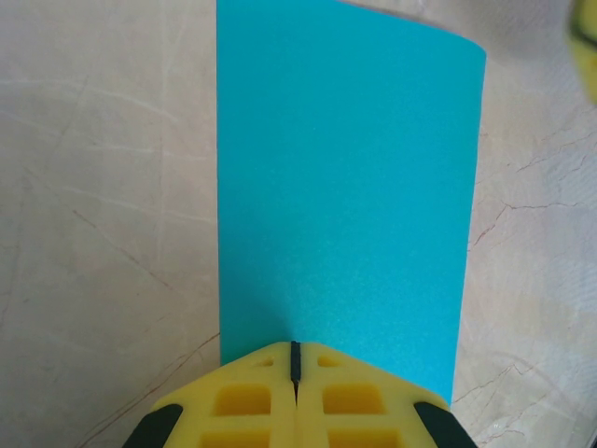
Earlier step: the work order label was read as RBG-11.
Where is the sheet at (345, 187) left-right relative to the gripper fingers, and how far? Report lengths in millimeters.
Right by 13 mm.

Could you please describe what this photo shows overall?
A plain teal sheet, which looks like paper or card, lies on a pale, creased surface with thin reddish-brown lines. A yellow gripper with black parts reaches in from the bottom edge. Another blurry yellow object is partly visible at the top right.

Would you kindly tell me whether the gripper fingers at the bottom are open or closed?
The gripper fingers are closed together.

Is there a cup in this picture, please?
No, there isn't.

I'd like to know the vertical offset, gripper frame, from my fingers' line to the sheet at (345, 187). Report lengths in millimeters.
Up by 38 mm.

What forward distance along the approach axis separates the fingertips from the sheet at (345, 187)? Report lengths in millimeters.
About 25 mm.

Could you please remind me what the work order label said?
It said RBG-11.

